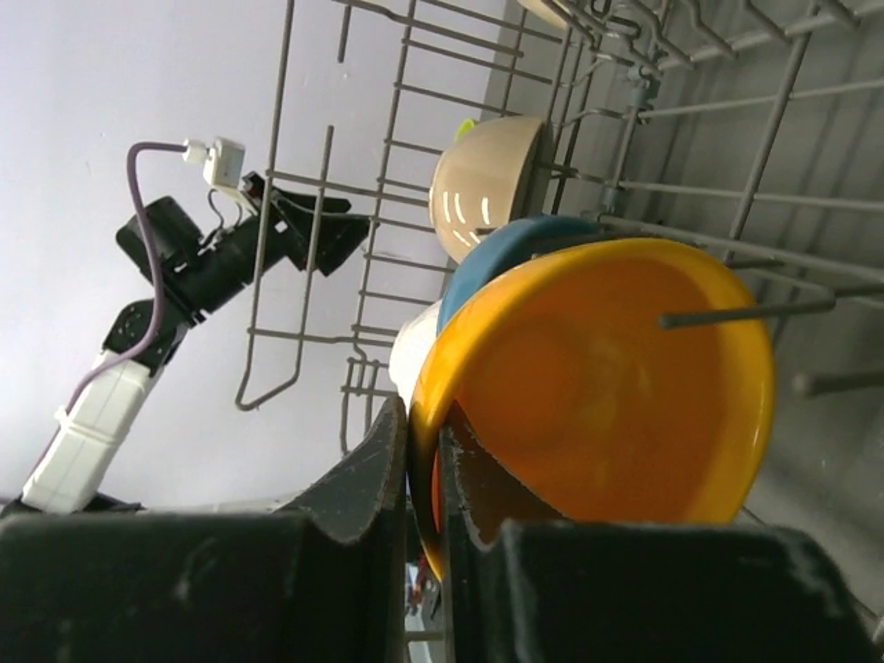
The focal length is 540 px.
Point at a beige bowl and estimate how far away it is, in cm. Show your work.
Pixel: (484, 178)
Endpoints: (429, 217), (547, 143)
Size in the image = √((547 − 429)² + (217 − 143)²) = 139 px
Actual size ≈ 8.9 cm
Depth = focal length × actual size ÷ size in the image = 540 × 8.9 ÷ 139 = 34.6 cm
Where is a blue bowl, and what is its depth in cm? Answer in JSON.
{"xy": [535, 235], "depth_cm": 24.3}
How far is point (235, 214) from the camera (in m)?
0.826
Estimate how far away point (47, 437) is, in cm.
86.5
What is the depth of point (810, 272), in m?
0.220
